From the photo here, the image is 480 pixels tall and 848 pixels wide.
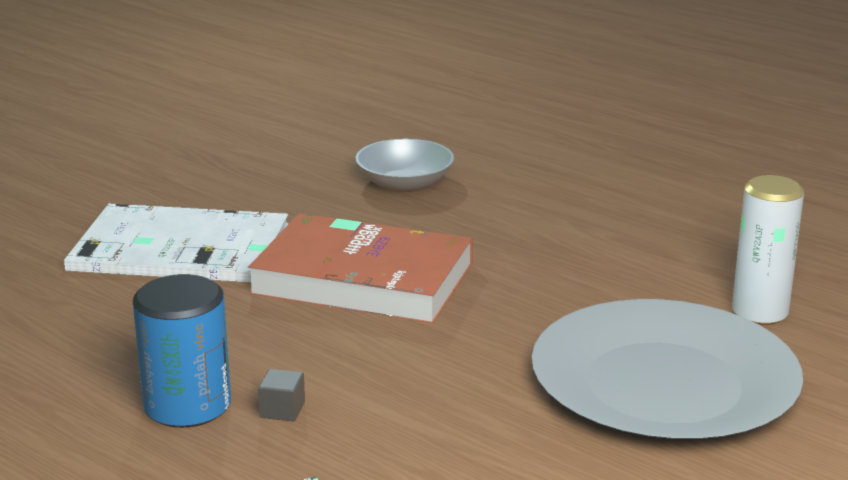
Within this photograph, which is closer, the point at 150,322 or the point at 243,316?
the point at 150,322

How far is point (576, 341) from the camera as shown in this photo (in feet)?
4.259

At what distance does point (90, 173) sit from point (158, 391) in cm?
55.9

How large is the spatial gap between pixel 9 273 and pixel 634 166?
0.718 m

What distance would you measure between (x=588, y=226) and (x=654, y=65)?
0.541 metres

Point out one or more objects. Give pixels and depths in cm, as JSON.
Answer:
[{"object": "book", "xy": [362, 267], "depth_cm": 139.2}]

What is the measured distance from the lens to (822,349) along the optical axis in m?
1.310

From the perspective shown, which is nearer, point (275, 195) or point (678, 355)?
point (678, 355)

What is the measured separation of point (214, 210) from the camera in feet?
5.092

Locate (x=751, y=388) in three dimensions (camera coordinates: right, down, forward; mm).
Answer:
(282, 128, 1237)

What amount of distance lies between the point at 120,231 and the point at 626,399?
58.3 cm

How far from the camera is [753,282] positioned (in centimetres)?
133.1

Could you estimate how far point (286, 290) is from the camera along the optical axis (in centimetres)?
139.2

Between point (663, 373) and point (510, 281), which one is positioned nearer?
point (663, 373)

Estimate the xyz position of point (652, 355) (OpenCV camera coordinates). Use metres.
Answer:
(0.206, 0.104, 1.293)

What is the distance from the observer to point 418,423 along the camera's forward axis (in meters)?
1.201

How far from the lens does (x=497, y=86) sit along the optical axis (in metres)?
1.935

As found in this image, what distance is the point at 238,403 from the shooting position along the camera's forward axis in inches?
48.39
